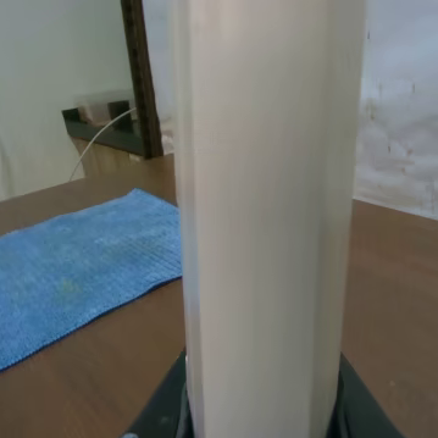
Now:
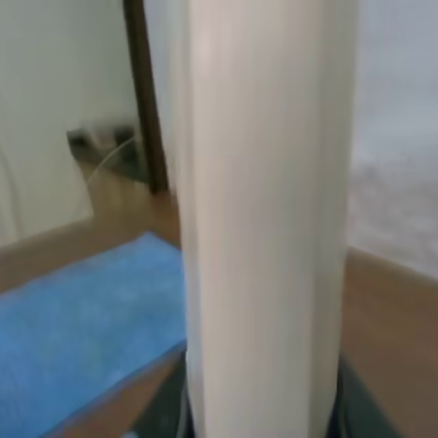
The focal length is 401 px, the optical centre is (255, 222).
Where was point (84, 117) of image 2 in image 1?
[79, 95]
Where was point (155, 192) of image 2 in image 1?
[149, 158]
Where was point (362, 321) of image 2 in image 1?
[364, 259]
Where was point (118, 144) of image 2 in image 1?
[113, 117]
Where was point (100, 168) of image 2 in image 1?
[95, 141]
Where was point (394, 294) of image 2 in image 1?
[398, 235]
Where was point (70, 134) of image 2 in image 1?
[65, 112]
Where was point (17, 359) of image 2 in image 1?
out of view
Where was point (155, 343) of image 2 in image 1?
[138, 281]
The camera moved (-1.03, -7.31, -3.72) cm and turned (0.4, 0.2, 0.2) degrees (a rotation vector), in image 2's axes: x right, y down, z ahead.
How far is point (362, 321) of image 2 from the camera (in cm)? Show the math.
Match in image 1: (364, 259)
Lens distortion: small
Without the rotation = (364, 259) rotated by (-0.4, -0.2, -0.2) degrees = (363, 261)
Shift in y = 261 - 321 = -60 px
Pixels from centre = 261 - 222 = 39 px
Depth = (focal length * move down - pixels from centre * move ahead) / shift = (401 * (-7.31) - 39 * (-3.72)) / (-60) = (-2931.31 - (-145.08)) / (-60) = -2786.23 / (-60) = 46.4 cm
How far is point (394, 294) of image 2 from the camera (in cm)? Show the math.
Match in image 1: (398, 235)
Lens distortion: small
Without the rotation = (398, 235) rotated by (-0.4, -0.2, -0.2) degrees = (397, 237)
Shift in y = 237 - 294 = -57 px
Pixels from centre = 237 - 222 = 15 px
Depth = (focal length * move down - pixels from centre * move ahead) / shift = (401 * (-7.31) - 15 * (-3.72)) / (-57) = (-2931.31 - (-55.8)) / (-57) = -2875.51 / (-57) = 50.4 cm
